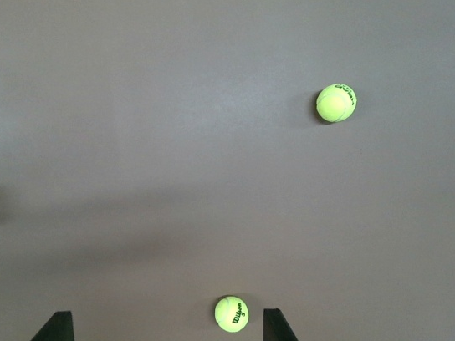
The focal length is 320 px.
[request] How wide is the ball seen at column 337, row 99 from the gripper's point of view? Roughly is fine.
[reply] 7 cm
